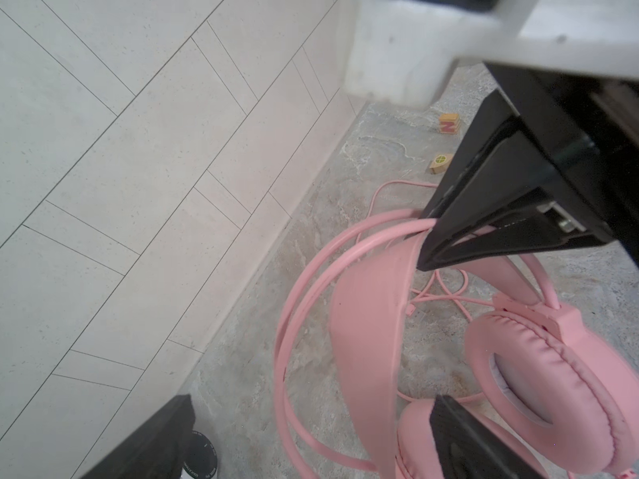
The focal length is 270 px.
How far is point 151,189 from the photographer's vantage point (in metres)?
0.422

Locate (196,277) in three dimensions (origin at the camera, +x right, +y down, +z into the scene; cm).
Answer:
(-23.5, 6.8, 50.1)

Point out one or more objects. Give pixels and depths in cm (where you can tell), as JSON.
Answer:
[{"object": "pink cable", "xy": [439, 290]}, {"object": "pink headband", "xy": [373, 332], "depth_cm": 13.6}]

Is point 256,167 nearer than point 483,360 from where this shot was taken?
No

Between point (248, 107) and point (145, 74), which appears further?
point (248, 107)

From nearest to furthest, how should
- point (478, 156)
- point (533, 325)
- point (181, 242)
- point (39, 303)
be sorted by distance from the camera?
point (478, 156)
point (533, 325)
point (39, 303)
point (181, 242)

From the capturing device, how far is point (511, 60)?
0.205ft

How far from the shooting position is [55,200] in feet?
1.128

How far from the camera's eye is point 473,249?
140mm

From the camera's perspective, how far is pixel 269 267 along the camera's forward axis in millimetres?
553

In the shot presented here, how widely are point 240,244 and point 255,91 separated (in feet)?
0.907

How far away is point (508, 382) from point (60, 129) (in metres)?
0.536

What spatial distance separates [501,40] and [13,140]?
473 millimetres

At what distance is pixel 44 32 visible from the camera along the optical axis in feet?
1.023

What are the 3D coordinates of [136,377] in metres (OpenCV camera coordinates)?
(-0.327, 0.231, 0.457)

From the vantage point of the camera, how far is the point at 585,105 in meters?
0.088

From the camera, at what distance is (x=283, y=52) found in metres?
0.536

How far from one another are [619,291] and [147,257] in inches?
24.03
